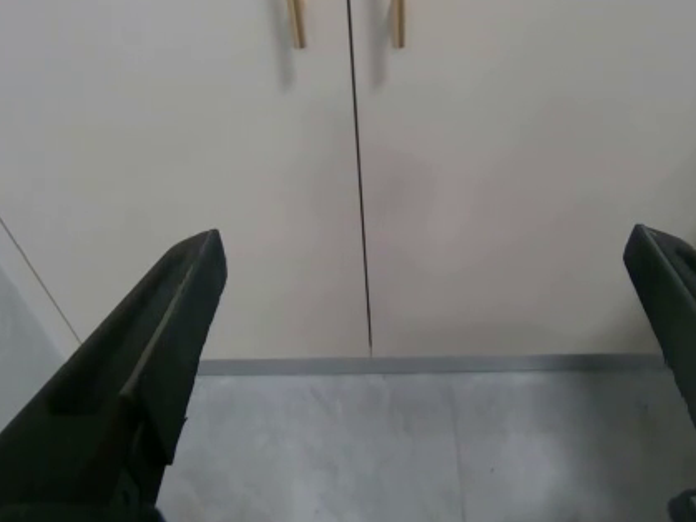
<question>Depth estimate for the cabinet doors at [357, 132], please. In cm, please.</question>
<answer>About 51.3 cm</answer>
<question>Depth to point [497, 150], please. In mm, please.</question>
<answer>About 519 mm</answer>
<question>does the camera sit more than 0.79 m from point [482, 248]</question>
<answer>No</answer>
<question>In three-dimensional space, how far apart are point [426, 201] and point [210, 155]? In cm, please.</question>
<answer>About 22.1 cm</answer>
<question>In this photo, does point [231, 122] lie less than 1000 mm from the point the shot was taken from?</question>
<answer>Yes</answer>
